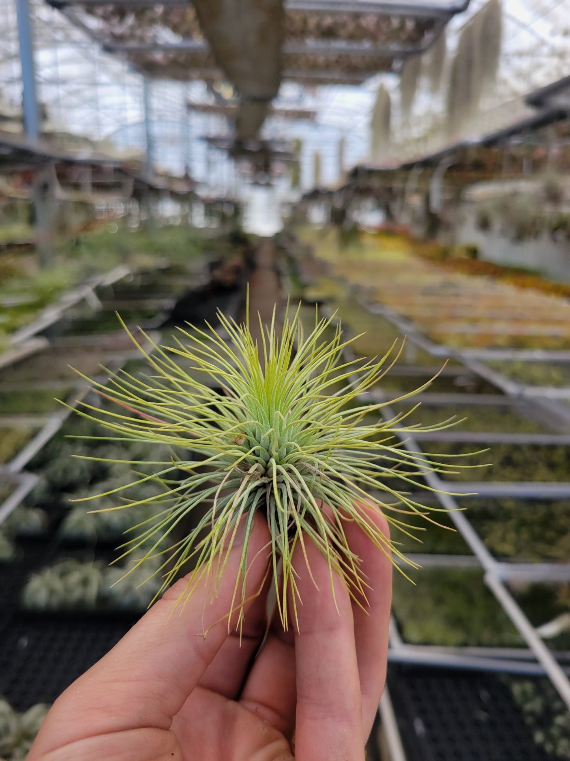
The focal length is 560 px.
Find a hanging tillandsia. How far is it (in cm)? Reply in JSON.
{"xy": [264, 450], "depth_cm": 14.6}
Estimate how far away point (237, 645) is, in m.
0.16
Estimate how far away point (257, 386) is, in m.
0.15
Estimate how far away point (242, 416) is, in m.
0.15
